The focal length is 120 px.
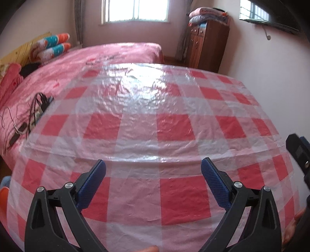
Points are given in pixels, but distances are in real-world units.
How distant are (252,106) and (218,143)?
0.719ft

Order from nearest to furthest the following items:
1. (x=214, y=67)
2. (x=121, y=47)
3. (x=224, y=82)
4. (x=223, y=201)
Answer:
(x=223, y=201) < (x=224, y=82) < (x=121, y=47) < (x=214, y=67)

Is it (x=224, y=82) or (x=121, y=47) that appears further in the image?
(x=121, y=47)

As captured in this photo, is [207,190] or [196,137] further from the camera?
[196,137]

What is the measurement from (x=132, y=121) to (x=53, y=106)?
0.699ft

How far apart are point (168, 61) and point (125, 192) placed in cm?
245.7

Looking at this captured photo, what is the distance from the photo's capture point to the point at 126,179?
0.124 metres

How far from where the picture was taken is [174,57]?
7.227 ft

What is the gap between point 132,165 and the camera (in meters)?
0.137

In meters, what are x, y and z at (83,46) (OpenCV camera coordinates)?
(-1.646, -1.909, 1.979)

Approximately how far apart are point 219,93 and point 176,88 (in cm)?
11.8

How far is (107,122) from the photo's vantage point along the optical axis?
0.599ft

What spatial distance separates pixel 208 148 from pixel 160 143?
70 mm

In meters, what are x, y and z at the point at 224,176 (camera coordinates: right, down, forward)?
(0.055, 0.039, 0.074)

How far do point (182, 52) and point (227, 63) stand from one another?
1.264 meters

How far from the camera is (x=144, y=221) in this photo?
9.2 cm

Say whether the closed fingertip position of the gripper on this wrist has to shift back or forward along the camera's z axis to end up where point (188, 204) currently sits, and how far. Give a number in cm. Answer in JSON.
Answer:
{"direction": "back", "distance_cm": 2.5}

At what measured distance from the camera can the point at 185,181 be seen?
126mm

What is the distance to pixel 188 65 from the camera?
5.762ft

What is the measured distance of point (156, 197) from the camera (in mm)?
113

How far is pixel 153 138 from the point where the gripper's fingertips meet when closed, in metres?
0.040

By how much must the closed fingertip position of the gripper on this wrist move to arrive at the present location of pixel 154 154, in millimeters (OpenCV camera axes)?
(2, 0, 19)

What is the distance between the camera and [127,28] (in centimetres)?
178.7

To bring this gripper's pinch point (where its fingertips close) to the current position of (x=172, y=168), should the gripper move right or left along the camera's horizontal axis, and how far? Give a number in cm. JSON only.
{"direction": "right", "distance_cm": 2.3}

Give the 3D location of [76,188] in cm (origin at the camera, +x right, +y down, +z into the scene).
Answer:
(-5.2, 4.2, 6.1)

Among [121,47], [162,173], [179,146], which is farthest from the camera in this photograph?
[121,47]

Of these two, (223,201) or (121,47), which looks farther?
(121,47)
